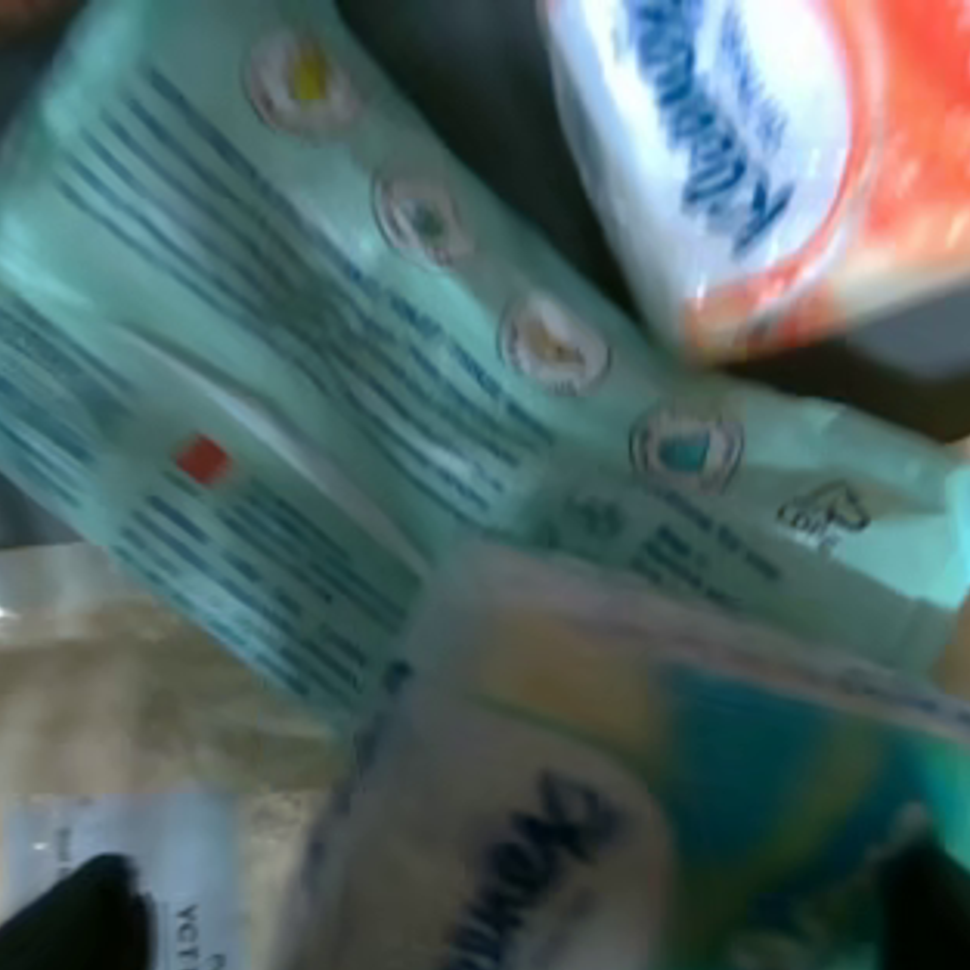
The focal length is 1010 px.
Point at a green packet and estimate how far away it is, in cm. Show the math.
Position in the image: (286, 367)
Edge pixels: (299, 694), (582, 282)
Span in pixels = √((582 - 299)² + (694 - 282)²) = 500 px
Actual span ≈ 5.8 cm
Distance from the camera = focal length × actual span / span in pixels = 1010 × 5.8 / 500 = 11.7 cm
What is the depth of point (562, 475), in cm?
11.3
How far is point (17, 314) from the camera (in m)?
0.116
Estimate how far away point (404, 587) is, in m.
0.118
